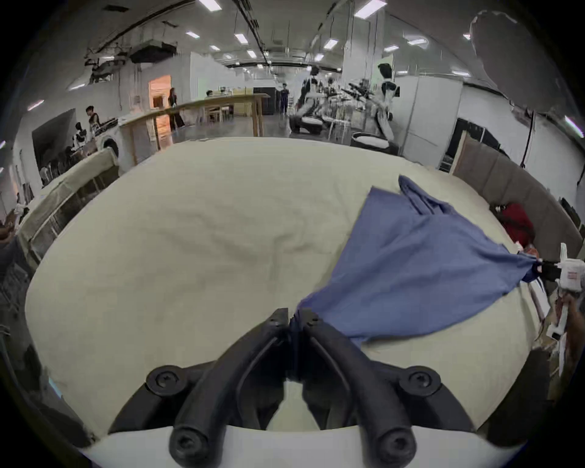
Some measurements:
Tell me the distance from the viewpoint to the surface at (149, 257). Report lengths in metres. Roughly 0.211 metres
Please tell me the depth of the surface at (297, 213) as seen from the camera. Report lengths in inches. Roughly 12.5 inches
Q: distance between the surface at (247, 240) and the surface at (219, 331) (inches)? Roughly 5.5 inches
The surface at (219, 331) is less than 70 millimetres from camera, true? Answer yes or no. No
